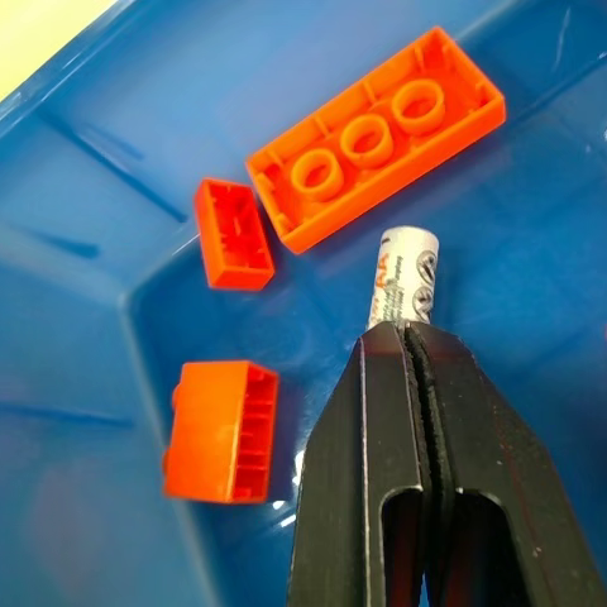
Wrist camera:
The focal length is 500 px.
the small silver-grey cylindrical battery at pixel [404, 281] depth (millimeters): 111
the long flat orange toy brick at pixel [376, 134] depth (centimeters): 13
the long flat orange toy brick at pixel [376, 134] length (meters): 0.06
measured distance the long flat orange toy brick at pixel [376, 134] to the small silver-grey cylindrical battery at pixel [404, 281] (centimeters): 5
